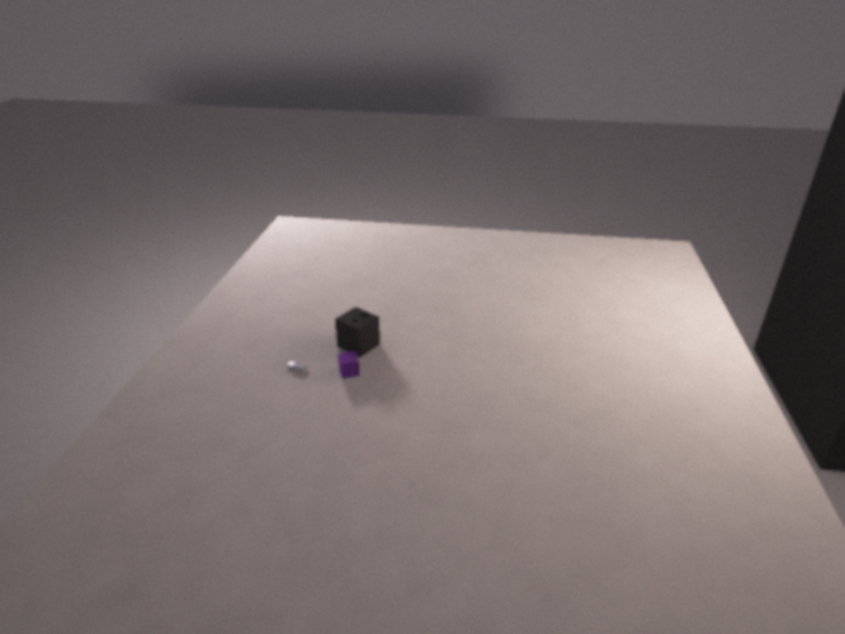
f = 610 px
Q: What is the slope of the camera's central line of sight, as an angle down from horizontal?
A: around 32°
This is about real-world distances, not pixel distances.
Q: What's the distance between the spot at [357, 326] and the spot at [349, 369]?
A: around 0.09m
